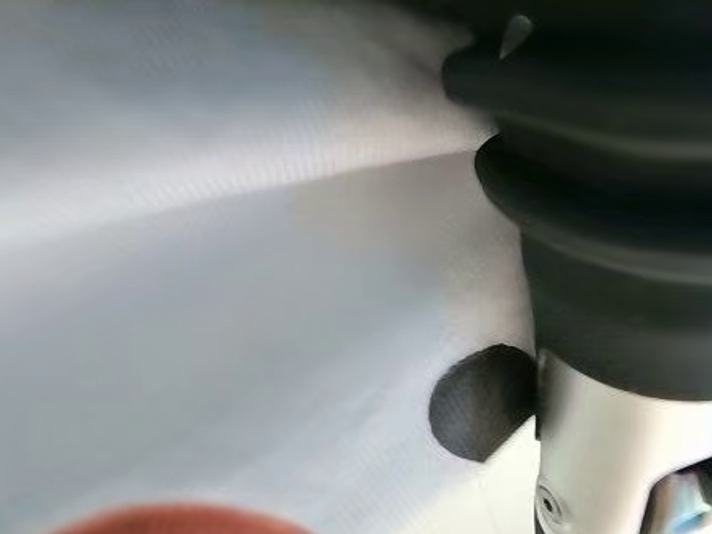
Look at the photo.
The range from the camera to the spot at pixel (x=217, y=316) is 3 inches.
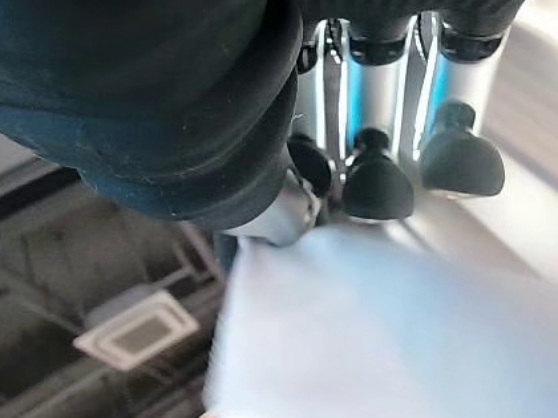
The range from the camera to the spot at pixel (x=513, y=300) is 4 inches.
